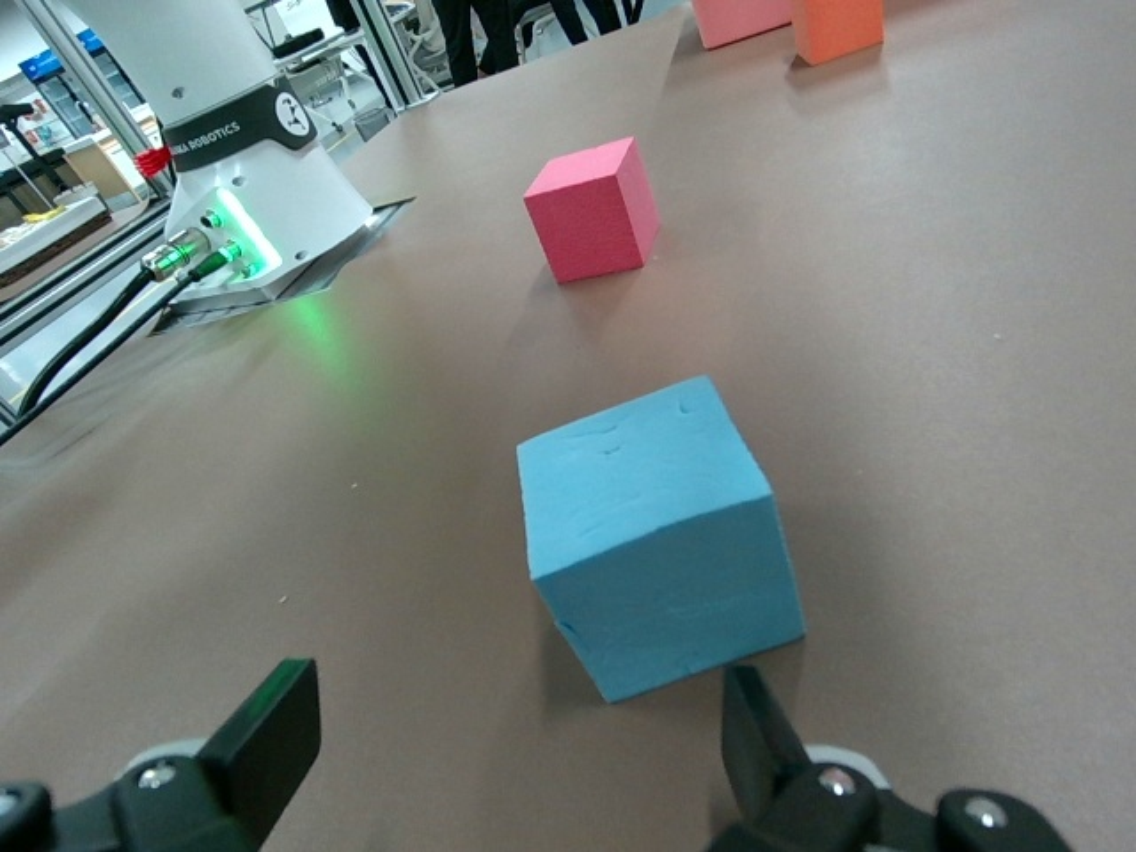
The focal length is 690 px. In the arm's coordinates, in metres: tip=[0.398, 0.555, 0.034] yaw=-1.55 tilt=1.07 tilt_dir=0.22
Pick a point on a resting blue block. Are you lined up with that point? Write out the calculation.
Resting blue block: pixel (657, 535)
Where the gripper would land if it went straight down: (592, 769)
Error right in the picture: about 0.038 m
Error up in the picture: about 0.024 m
Picture right, in the arm's axes = (cos(yaw), sin(yaw)) = (cos(-1.55), sin(-1.55)) = (0.021, -1.000)
Picture up, in the arm's axes = (-sin(yaw), cos(yaw)) = (1.000, 0.021)
Move = error right * picture right + error up * picture up = 0.038 * (0.021, -1.000) + 0.024 * (1.000, 0.021) = (0.025, -0.037) m
Goal = tip + move = (0.398, 0.555) + (0.025, -0.037) = (0.423, 0.518) m
Length of the move = sqrt(0.025^2 + (-0.037)^2) = 0.045 m
Lined up (within 0.02 m)? 0.045 >= 0.02, so no
